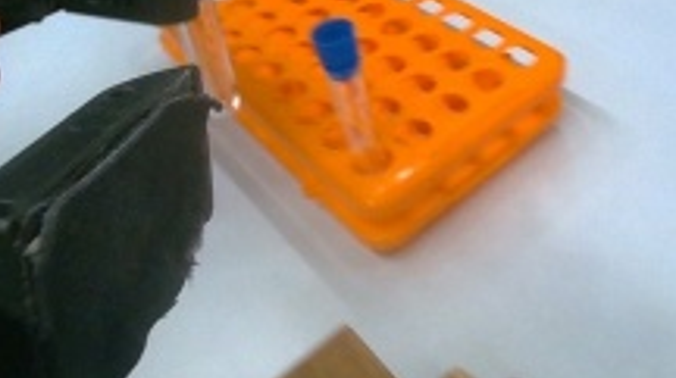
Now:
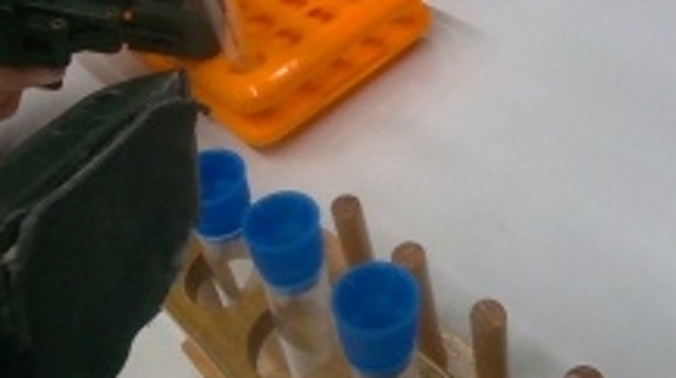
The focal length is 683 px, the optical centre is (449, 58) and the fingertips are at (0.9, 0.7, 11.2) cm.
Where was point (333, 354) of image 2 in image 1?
out of view
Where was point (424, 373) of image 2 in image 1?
out of view
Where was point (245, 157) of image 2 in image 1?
[365, 263]
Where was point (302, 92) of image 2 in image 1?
[430, 192]
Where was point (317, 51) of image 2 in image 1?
[451, 149]
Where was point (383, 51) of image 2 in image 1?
[512, 142]
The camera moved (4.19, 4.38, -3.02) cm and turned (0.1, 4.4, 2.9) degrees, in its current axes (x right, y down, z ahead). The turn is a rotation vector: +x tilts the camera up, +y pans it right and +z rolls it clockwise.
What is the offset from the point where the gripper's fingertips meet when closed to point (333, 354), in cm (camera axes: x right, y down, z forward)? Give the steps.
Match in image 1: out of view, so can't triangulate
Depth by eye ~ 16.1 cm
Right of the camera = (x - centre x) * depth / focal length = (333 - 449) * 16.1 / 683 = -2.7 cm
Down from the camera = (y - centre y) * depth / focal length = (354 - 58) * 16.1 / 683 = 7.0 cm
From the fingertips = (right, down, depth) - fingertips = (-2.7, 7.0, 16.1) - (0.9, 0.7, 11.2) = (-3.6, 6.3, 4.9) cm
Would closing now pinch that exact spot? no
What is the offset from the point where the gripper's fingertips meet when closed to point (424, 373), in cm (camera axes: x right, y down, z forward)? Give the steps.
Match in image 1: out of view, so can't triangulate
Depth by eye ~ 15.4 cm
Right of the camera = (x - centre x) * depth / focal length = (424 - 449) * 15.4 / 683 = -0.6 cm
Down from the camera = (y - centre y) * depth / focal length = (373 - 58) * 15.4 / 683 = 7.1 cm
From the fingertips = (right, down, depth) - fingertips = (-0.6, 7.1, 15.4) - (0.9, 0.7, 11.2) = (-1.5, 6.4, 4.2) cm
Would closing now pinch that exact spot? no
